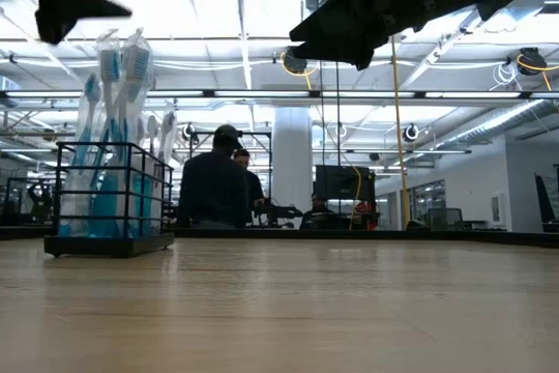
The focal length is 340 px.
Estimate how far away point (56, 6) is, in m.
0.35
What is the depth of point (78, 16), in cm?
36.4
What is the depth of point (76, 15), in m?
0.36
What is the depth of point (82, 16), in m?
0.36
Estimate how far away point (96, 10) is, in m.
0.36
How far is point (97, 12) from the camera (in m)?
0.36
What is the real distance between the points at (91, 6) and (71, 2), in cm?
2.0
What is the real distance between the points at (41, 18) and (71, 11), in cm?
3.7
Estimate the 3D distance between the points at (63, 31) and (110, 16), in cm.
7.8
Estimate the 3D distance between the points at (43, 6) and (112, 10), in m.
0.07
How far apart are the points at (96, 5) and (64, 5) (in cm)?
3.1
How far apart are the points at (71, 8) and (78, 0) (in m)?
0.01
